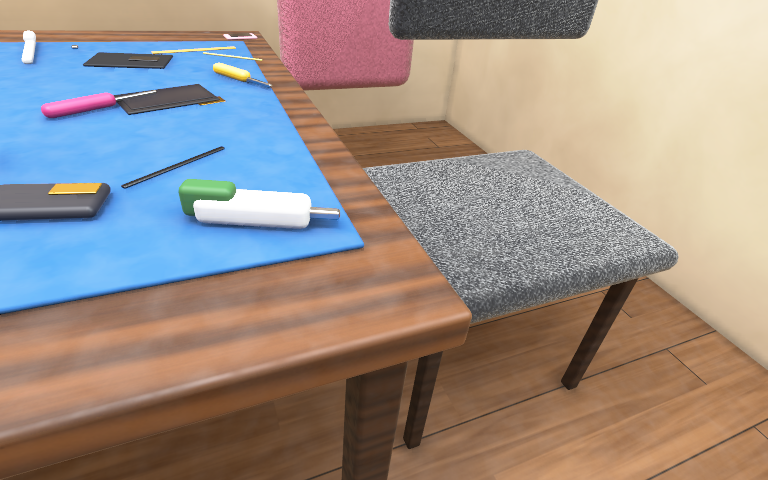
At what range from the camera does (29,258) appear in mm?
432

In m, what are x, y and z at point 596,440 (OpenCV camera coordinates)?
(0.545, 0.514, 1.112)

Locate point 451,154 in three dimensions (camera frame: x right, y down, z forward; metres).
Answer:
(0.380, -0.481, 2.441)

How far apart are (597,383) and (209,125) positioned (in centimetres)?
121.6

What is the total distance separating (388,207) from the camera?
1.896 ft

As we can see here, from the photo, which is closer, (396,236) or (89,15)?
(396,236)

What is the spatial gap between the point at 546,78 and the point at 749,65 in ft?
2.711

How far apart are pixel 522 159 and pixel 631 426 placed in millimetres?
776

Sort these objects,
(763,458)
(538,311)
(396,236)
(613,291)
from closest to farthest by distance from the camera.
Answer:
(396,236)
(613,291)
(763,458)
(538,311)

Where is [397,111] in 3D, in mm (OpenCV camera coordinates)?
(84, -799, 2697)

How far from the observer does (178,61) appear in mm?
999

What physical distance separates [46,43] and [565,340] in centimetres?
162.6

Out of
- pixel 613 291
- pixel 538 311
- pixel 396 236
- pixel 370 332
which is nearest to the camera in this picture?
pixel 370 332

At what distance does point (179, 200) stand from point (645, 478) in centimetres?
119.2

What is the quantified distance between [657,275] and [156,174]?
172.1 centimetres

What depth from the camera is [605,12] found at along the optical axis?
65.22 inches

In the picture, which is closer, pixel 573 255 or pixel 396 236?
pixel 396 236

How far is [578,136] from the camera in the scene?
73.74 inches

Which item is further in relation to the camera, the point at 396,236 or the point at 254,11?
the point at 254,11

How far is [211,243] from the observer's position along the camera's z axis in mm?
474

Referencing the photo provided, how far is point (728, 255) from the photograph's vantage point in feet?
4.584

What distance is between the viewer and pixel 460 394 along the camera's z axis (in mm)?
1189

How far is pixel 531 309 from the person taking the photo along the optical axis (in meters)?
1.482
